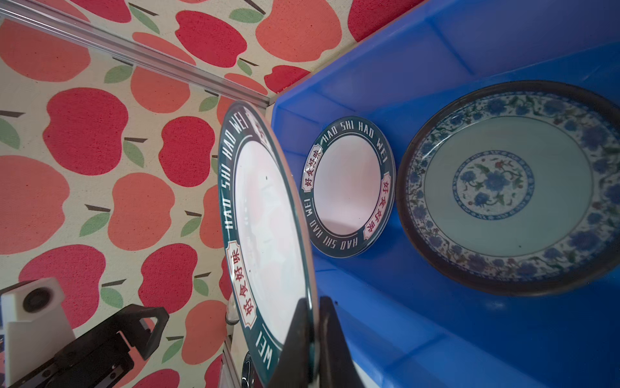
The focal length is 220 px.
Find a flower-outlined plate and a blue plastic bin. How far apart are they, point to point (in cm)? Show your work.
Flower-outlined plate: pixel (509, 182), depth: about 16.6 cm
Blue plastic bin: pixel (431, 333), depth: about 18.5 cm
Difference across the image: about 13.0 cm
Depth difference = 18.5 - 16.6 = 1.9 cm
Distance = sqrt(difference across the image^2 + depth difference^2) = sqrt(13.0^2 + 1.9^2) = 13.1 cm
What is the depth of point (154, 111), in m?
0.567
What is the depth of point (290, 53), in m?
0.451
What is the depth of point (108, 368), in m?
0.252
